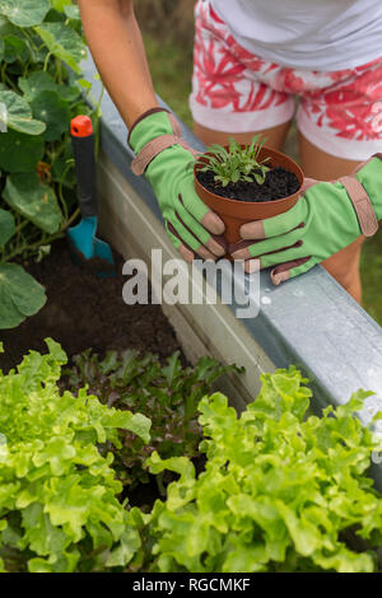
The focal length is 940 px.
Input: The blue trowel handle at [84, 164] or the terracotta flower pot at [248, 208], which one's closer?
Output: terracotta flower pot
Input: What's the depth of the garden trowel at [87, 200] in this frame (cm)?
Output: 139.8
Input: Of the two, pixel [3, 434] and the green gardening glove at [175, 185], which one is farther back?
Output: green gardening glove at [175, 185]
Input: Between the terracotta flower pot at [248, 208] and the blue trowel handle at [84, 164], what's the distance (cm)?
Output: 36.8
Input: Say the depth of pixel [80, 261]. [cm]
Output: 144.7
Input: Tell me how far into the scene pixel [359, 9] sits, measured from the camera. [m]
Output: 1.220
